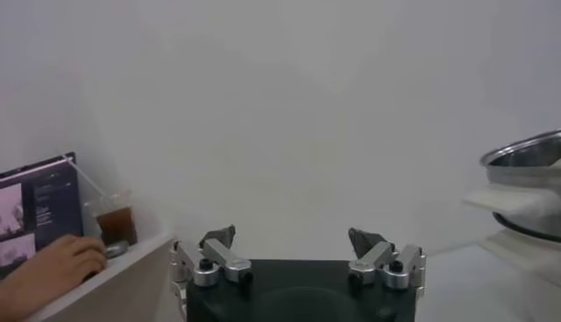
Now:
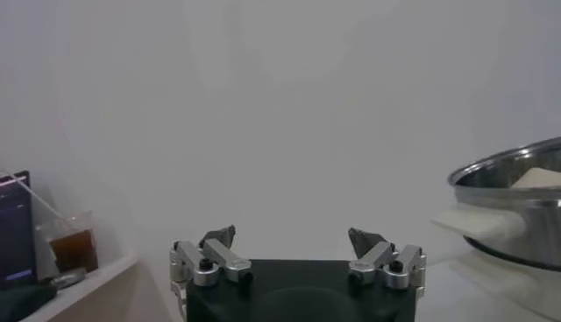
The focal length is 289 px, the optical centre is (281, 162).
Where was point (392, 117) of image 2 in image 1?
[422, 101]
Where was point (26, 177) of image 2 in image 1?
[73, 157]
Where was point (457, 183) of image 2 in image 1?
[490, 164]
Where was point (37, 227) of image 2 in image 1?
[84, 203]
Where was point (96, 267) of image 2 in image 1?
[136, 241]
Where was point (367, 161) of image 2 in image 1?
[395, 145]
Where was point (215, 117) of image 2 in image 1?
[245, 101]
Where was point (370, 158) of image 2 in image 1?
[398, 142]
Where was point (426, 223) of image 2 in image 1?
[454, 208]
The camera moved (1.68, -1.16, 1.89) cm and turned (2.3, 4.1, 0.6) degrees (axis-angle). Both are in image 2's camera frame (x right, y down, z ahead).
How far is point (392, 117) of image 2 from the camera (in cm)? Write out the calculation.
Same point in image 1: (422, 101)
Lens distortion: small
With the camera's turn undone = (422, 101) rotated by (-2.3, -4.1, -0.6) degrees = (396, 113)
Shift in x = 396 − 392 = 4 px, too small to triangulate
Depth by eye ≈ 61.8 cm
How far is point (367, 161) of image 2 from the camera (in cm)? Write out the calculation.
Same point in image 1: (395, 145)
Lens distortion: small
With the camera's turn undone = (395, 145) rotated by (-2.3, -4.1, -0.6) degrees = (371, 156)
Shift in y = 156 − 161 = -5 px, too small to triangulate
Depth by eye ≈ 62.5 cm
